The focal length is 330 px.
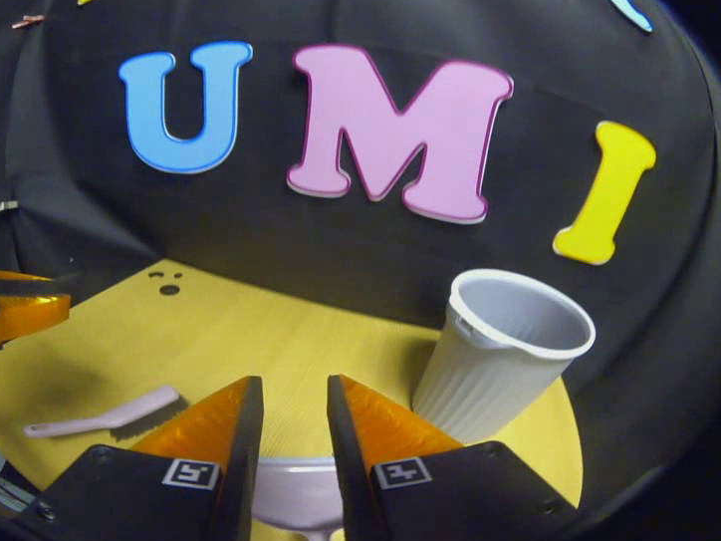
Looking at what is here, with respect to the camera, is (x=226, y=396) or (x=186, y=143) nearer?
(x=226, y=396)

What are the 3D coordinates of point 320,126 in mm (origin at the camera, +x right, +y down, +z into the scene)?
(-61, -283, 498)

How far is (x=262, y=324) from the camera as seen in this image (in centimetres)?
65.9

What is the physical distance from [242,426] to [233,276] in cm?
70.3

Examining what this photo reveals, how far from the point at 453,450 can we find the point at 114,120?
0.906 meters

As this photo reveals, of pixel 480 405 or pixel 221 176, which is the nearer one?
pixel 480 405

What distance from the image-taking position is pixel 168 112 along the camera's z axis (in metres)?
0.508

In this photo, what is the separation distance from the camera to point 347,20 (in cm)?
38.0

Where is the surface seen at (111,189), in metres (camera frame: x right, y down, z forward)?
(-0.669, -0.242, 0.644)

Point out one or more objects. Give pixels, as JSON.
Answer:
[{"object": "dustpan", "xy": [297, 494]}]

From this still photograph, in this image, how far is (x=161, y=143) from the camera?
553 mm

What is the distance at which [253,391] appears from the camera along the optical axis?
4.87 inches

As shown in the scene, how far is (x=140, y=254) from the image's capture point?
78.5cm

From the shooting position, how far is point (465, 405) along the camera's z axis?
0.411 metres

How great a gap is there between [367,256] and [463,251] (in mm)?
190

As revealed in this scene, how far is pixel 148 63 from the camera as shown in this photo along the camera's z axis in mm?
440

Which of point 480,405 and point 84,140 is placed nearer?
point 480,405

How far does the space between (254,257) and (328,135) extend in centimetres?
35.2
